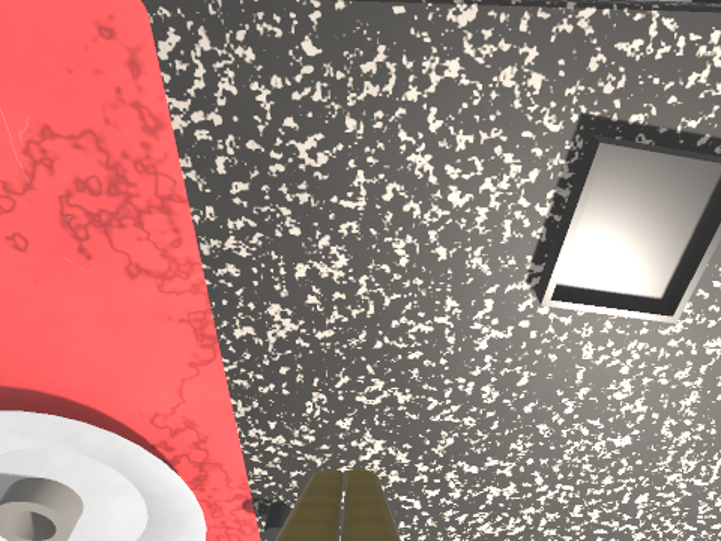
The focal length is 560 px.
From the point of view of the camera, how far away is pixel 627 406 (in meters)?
0.356

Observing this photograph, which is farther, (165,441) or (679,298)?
(165,441)

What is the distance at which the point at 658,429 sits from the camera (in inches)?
14.41

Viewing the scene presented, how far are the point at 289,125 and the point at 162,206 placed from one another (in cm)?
8.0

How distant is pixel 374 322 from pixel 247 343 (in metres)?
0.078

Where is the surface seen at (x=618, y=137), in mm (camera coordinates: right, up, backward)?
(128, 66, -267)

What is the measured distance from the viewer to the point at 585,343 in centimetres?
33.1

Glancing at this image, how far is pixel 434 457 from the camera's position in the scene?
0.385 meters

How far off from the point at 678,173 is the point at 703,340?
4.67 inches

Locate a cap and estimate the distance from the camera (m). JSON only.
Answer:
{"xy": [275, 519], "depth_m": 0.398}

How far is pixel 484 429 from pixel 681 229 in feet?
0.580

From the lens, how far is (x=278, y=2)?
244 millimetres

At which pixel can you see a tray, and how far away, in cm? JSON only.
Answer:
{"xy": [640, 229], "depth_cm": 28.8}

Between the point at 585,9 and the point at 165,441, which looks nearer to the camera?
the point at 585,9

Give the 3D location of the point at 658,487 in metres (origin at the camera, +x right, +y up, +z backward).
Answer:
(0.220, -0.160, -0.396)

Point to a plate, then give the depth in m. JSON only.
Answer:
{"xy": [57, 453], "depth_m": 0.384}

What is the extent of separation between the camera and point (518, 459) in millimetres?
384

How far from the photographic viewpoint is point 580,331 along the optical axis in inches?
12.87

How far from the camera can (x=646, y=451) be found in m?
0.377
